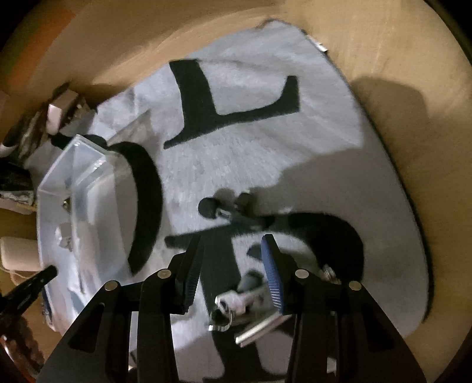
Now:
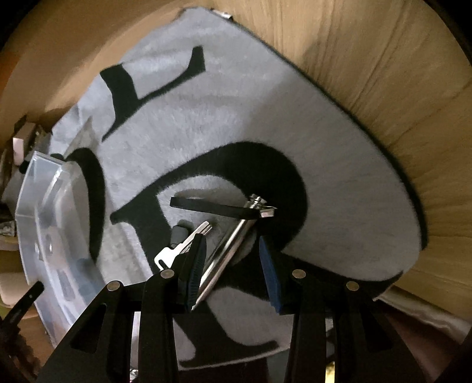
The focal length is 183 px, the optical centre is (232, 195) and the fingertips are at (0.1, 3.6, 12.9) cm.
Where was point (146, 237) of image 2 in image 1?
[209, 274]
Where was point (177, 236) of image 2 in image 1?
[246, 282]
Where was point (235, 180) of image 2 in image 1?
[314, 247]
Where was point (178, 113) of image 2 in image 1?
[269, 157]
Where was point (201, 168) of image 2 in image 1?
[286, 228]
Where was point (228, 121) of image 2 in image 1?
[318, 185]
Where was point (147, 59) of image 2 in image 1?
[230, 67]
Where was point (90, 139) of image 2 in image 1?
[147, 137]
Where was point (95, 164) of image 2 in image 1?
[151, 170]
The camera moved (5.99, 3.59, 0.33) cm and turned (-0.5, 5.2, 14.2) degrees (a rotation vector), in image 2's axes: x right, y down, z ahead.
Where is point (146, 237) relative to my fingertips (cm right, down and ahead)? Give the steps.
Match in image 1: (209, 274)
Lens distortion: too large to triangulate
Depth by eye ≈ 14.7 cm
Right of the camera ≈ -7.6 cm
Down from the camera ≈ 3.7 cm
Offset = (right, down, depth) - fingertips = (-7.6, 3.7, 14.7) - (0.1, 3.6, 12.9) = (-7.7, 0.1, 1.8) cm
Between the fingers? no
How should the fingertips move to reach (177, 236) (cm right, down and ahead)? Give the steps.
Match in image 1: (246, 282)
Lens distortion: too large to triangulate
Depth by eye ≈ 13.6 cm
Right of the camera ≈ -4.3 cm
Down from the camera ≈ 3.2 cm
Offset = (right, down, depth) - fingertips = (-4.3, 3.2, 13.6) - (0.1, 3.6, 12.9) = (-4.4, -0.4, 0.7) cm
Between the fingers? maybe
